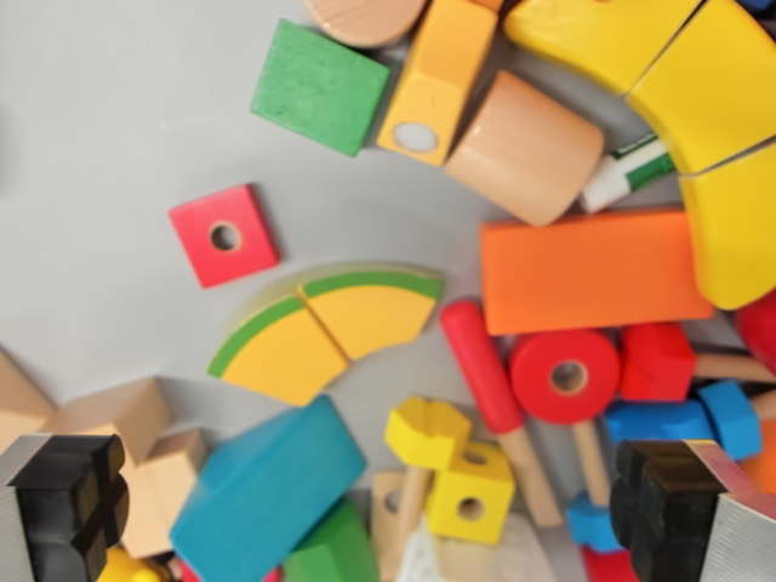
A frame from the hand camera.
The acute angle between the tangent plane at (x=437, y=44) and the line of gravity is 59°.
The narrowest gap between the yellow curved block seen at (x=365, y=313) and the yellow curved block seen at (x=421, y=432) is 1.0 inches.
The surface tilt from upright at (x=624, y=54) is 70°.
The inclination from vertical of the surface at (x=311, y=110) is 85°.
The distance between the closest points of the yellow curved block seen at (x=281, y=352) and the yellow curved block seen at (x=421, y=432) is 1.1 inches.
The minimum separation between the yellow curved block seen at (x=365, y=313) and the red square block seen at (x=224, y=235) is 0.6 inches.
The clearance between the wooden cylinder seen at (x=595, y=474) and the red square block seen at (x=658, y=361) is 0.7 inches.
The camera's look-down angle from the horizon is 73°.
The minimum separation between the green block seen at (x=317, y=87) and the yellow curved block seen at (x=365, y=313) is 1.9 inches.
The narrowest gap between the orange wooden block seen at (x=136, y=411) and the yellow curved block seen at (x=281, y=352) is 1.3 inches.
